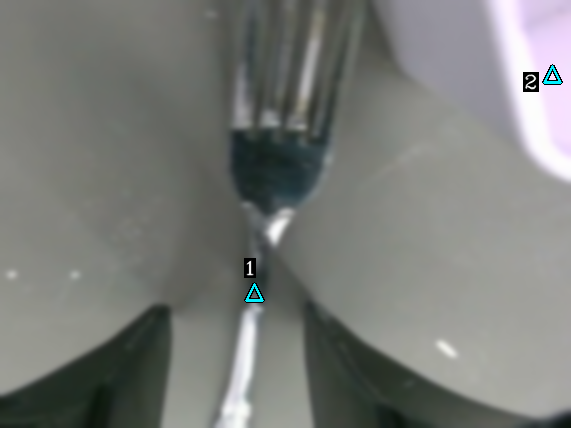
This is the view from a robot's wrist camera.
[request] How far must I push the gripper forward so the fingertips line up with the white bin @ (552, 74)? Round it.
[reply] 0.02 m
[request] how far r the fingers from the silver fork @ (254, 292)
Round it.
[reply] 0.01 m
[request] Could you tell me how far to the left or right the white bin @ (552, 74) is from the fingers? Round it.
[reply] right 0.07 m
